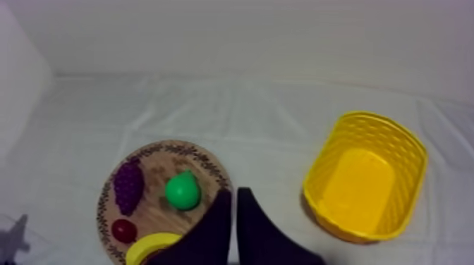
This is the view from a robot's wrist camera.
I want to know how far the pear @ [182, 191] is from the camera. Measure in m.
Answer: 0.48
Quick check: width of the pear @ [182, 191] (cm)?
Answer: 6
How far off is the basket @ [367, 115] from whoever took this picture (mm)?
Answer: 448
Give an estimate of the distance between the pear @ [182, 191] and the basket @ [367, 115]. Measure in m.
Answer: 0.36
